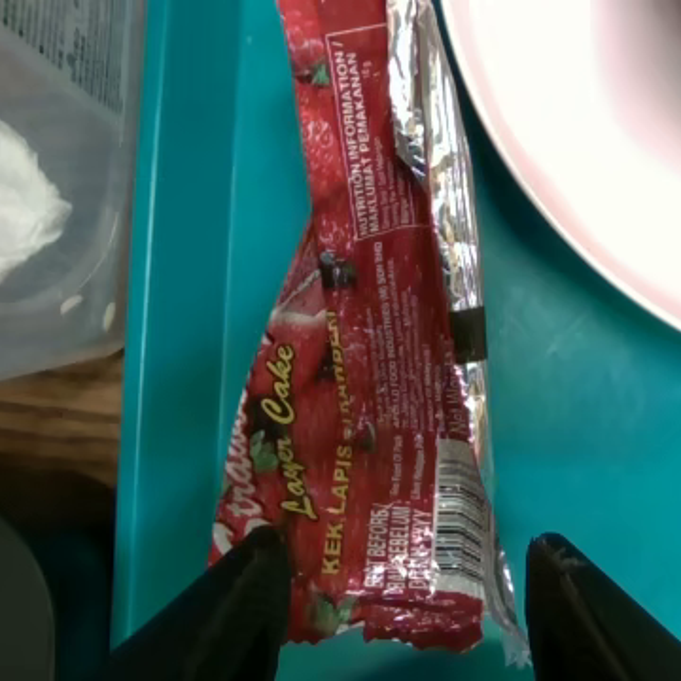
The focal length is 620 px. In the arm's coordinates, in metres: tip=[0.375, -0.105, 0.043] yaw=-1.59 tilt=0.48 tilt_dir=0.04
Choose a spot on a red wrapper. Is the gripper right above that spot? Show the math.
Red wrapper: pixel (352, 470)
Going straight down, the gripper lands at: (411, 504)
Error right in the image: about -0.013 m
Error up in the image: about 0.006 m
Image right, in the arm's axes = (cos(yaw), sin(yaw)) = (cos(-1.59), sin(-1.59)) = (-0.019, -1.000)
Image up, in the arm's axes = (-sin(yaw), cos(yaw)) = (1.000, -0.019)
Move = error right * image right + error up * image up = -0.013 * (-0.019, -1.000) + 0.006 * (1.000, -0.019) = (0.006, 0.013) m
Target = tip + move = (0.375, -0.105) + (0.006, 0.013) = (0.381, -0.092) m
Length of the move = sqrt(0.006^2 + 0.013^2) = 0.014 m
Lined up (within 0.02 m)? 0.014 < 0.02, so yes
